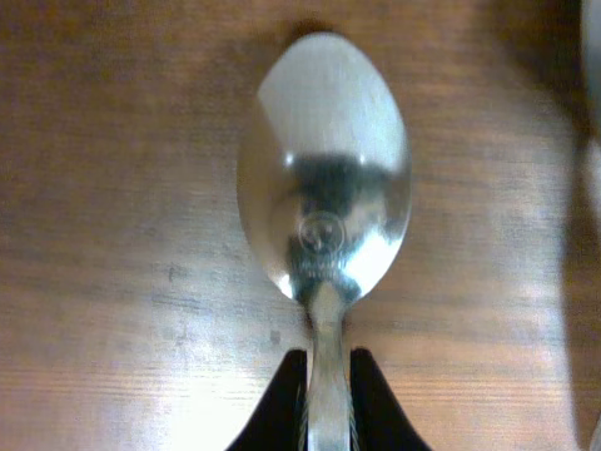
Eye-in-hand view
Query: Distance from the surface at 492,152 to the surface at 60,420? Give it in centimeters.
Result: 14.8
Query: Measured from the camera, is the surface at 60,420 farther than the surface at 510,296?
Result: Yep
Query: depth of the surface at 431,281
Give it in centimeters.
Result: 8.9
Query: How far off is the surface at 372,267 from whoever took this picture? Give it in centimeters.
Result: 7.8
